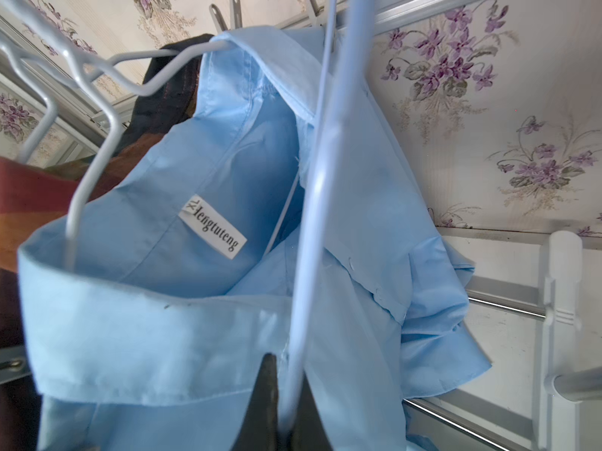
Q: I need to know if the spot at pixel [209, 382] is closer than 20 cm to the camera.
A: yep
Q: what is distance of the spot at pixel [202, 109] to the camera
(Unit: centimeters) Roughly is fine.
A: around 16 cm
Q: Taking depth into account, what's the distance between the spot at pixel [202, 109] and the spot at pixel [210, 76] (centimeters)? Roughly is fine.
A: around 2 cm
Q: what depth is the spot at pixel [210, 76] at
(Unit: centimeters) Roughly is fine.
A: around 15 cm
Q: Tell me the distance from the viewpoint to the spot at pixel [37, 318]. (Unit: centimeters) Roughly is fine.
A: around 7 cm
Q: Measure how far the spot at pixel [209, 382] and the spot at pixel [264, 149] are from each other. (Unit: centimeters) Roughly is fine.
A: around 13 cm
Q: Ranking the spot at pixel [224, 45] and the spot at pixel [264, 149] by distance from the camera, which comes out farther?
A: the spot at pixel [264, 149]
